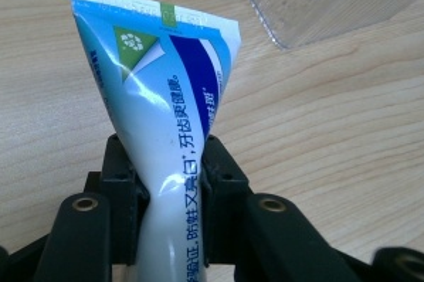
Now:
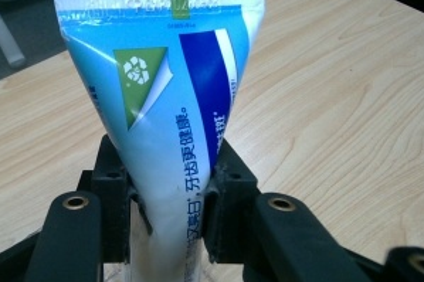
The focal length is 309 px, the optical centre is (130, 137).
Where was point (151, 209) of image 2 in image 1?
moved
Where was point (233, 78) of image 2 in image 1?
moved
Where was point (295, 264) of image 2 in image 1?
on the gripper
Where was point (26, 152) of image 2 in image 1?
out of view
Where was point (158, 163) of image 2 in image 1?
moved
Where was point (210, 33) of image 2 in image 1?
moved
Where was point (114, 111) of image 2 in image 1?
moved
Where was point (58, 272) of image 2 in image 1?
on the gripper
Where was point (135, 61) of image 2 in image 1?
moved
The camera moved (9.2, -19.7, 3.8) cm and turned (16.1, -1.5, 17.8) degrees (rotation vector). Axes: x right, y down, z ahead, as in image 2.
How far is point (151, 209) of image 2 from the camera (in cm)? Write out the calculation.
Match in image 1: it moved, so can't triangulate
Depth ≈ 8.4 cm
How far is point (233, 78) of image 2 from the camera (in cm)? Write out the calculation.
Match in image 1: it moved, so can't triangulate
Depth ≈ 8.1 cm
